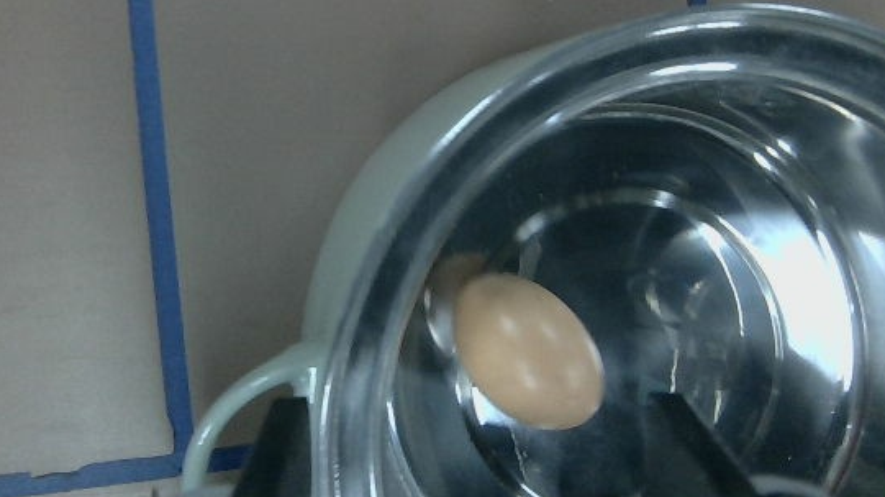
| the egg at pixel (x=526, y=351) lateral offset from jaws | 0.025 meters to the right |
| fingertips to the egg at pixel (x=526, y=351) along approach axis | 0.097 meters |
